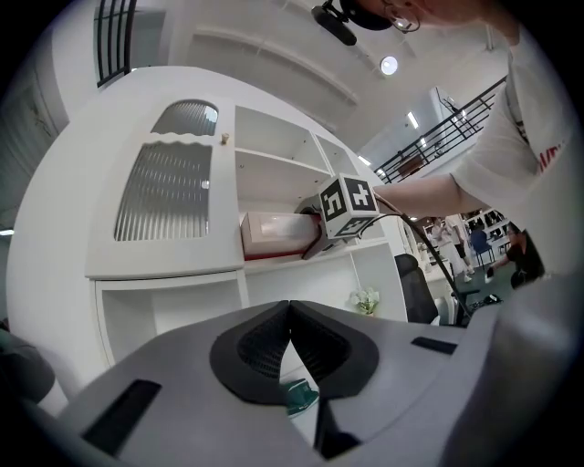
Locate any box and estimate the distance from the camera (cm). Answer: (274, 233), 24.0 cm
